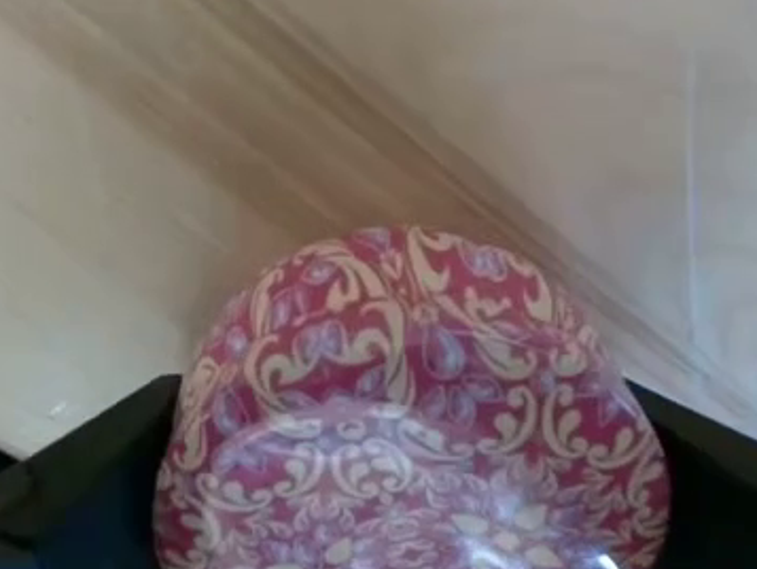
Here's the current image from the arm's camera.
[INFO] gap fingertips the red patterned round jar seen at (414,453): 1 inch.
